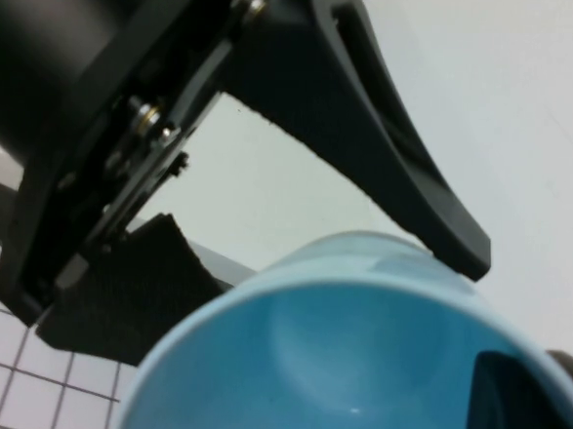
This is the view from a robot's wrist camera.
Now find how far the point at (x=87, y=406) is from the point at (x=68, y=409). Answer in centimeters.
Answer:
1.5 cm
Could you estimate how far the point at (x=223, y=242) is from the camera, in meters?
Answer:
0.600 m
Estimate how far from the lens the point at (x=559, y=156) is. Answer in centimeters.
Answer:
59.2 cm
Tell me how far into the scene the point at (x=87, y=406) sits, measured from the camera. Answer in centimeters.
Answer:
46.3 cm
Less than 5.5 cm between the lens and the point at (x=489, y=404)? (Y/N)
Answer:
N
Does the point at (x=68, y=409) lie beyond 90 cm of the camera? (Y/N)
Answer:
N
